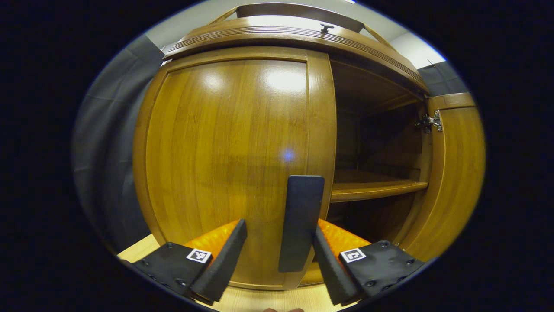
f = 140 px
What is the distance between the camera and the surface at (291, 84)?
I'd estimate 15.1 centimetres.
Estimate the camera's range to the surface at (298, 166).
About 15.9 centimetres.
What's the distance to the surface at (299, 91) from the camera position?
Maybe 15.2 centimetres.
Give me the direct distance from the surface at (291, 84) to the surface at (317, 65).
roughly 5.8 centimetres
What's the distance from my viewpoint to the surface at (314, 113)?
15.3 centimetres, roughly.
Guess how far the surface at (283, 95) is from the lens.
Roughly 15.2 centimetres from the viewpoint.
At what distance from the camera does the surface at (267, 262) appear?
About 16.8 centimetres from the camera.
